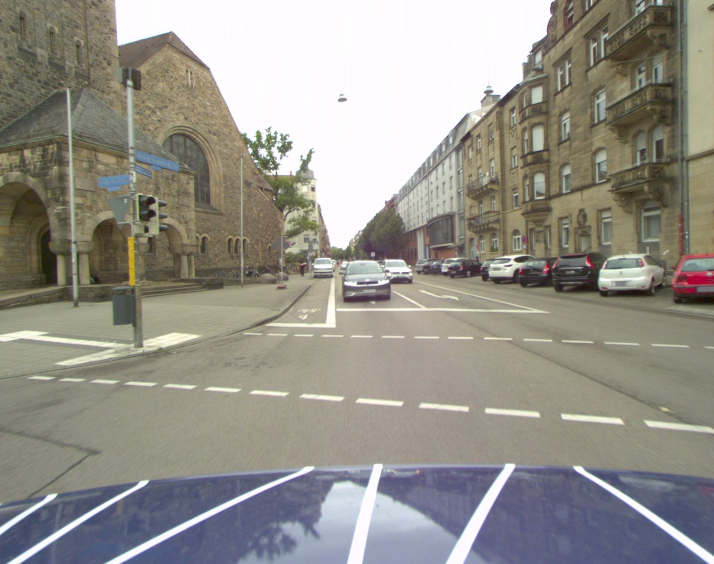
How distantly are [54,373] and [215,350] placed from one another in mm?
2699

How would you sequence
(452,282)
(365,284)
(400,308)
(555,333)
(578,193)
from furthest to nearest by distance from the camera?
(452,282), (578,193), (365,284), (400,308), (555,333)

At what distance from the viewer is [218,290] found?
22.1 meters

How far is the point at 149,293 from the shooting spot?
1877cm

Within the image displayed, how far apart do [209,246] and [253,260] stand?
5910 mm

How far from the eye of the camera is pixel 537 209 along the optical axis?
28.5m

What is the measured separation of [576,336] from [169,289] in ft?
59.4

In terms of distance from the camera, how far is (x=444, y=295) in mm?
18375

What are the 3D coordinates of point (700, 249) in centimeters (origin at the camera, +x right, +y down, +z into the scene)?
(1504, -145, 1613)

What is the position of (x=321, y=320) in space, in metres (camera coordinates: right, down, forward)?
(-1.01, 1.15, 12.03)

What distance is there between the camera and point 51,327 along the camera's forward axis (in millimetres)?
11688

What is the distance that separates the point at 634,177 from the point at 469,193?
2281 centimetres

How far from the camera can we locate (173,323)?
38.8 ft

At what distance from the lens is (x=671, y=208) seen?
17473mm

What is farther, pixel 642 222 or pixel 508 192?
pixel 508 192

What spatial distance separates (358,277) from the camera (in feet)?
52.0

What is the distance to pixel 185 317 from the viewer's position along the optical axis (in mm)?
12732

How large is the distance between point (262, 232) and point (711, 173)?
121 feet

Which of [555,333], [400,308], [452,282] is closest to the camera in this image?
[555,333]

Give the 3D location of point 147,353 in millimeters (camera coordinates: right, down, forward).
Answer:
(-4397, 1504, 8626)

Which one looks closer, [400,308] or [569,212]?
[400,308]

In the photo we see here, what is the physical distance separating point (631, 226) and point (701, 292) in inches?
456

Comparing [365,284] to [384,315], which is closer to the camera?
[384,315]
